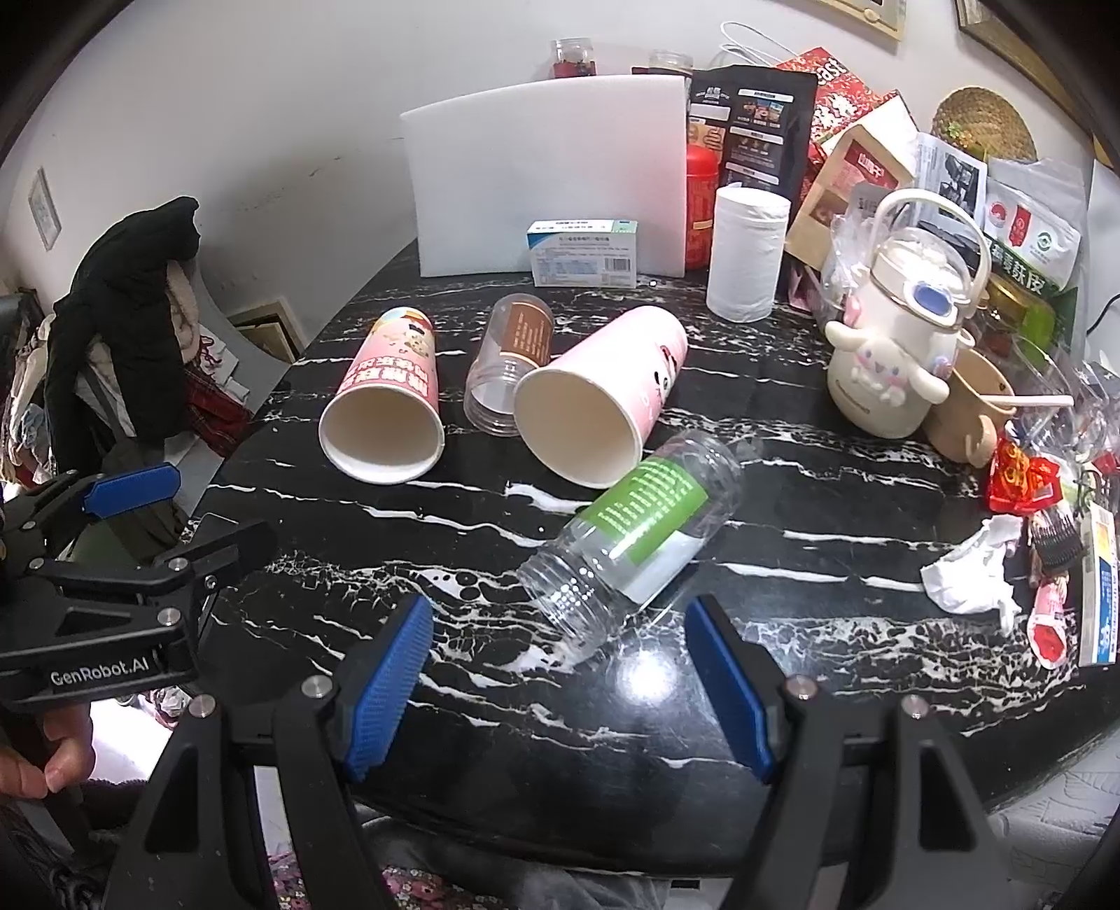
Question: What width must the gripper clear to close on the green label at <631, 533> (centimetres)?
Answer: 3.9 cm

Question: Which is farther from the spot the photo was taken from, the brown label at <530, 332> or the green label at <631, 533>?
Answer: the brown label

